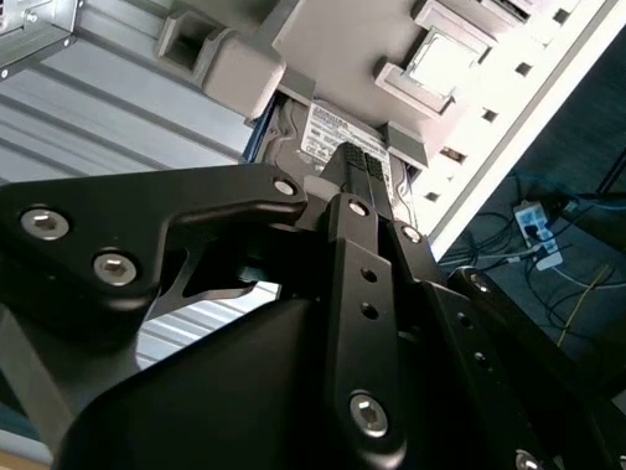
### Which is the more distant of point column 552, row 216 and point column 185, row 11? Answer in JSON.
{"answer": "point column 552, row 216"}

### Point column 605, row 349 is how far from the camera, in mm? Answer in JSON.
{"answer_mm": 1604}

### camera to point column 508, row 73 distance pls
I need it in mm. Answer in JSON.
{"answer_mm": 339}

### How far away does point column 42, row 82 sit from the point where this was shot, in mm? Answer in JSON.
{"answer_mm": 369}

### How far away does point column 330, row 135 sit from the point where this was shot, in mm? Answer in JSON.
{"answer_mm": 305}

### What's the length of the vector from point column 185, row 11 to point column 552, row 216, in mm? Answer in JSON.
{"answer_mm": 1246}

